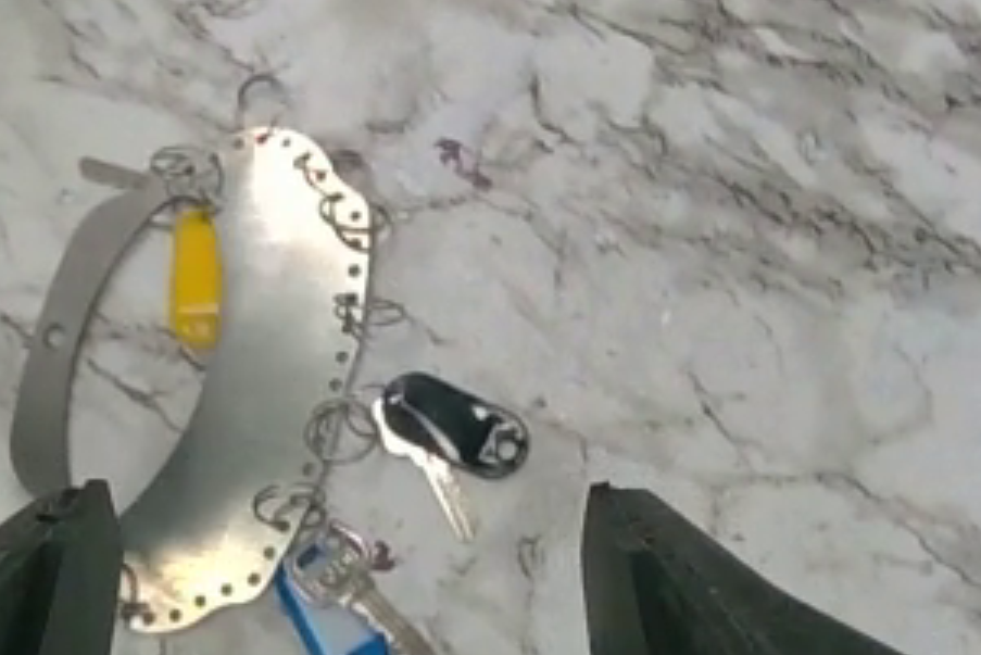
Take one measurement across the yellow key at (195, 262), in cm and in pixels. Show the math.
True size ≈ 5.1 cm
Opposite edges: (195, 206), (195, 350)
Apparent size = 350 - 206 = 144 px
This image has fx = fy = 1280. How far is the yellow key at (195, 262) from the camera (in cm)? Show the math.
Distance = focal length · true size / apparent size = 1280 · 5.1 / 144 = 45.3 cm
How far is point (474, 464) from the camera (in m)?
0.396
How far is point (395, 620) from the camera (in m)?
0.392
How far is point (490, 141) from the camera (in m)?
0.423
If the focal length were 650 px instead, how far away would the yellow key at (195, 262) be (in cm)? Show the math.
Distance = focal length · true size / apparent size = 650 · 5.1 / 144 = 23.0 cm
